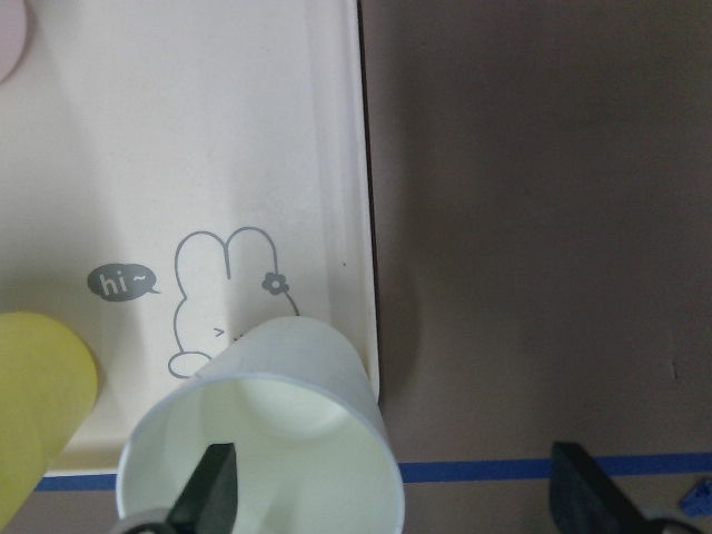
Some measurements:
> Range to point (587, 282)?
approximately 21.3 centimetres
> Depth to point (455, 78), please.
approximately 19.7 centimetres
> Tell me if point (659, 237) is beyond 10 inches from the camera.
no
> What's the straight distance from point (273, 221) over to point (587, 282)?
approximately 13.2 centimetres
